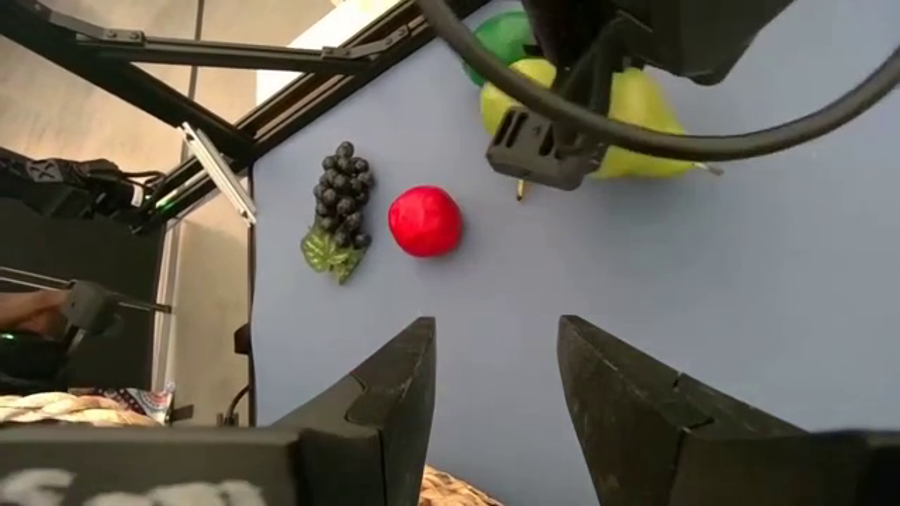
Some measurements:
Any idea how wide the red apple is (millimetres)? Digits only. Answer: 66
